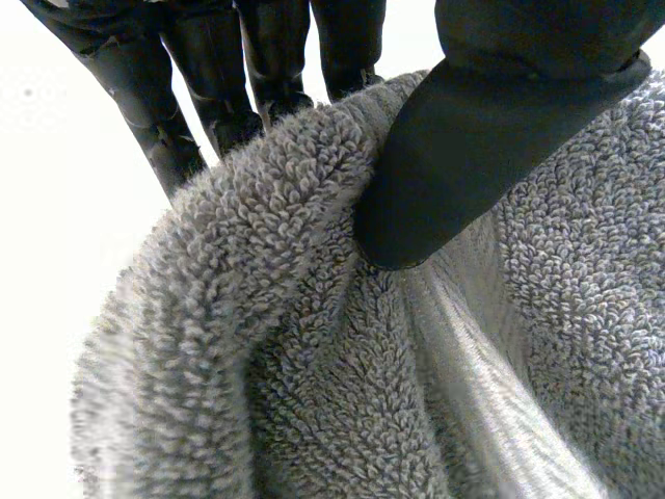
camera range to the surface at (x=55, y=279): 559mm
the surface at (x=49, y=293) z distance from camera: 554mm
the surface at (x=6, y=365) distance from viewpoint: 528mm
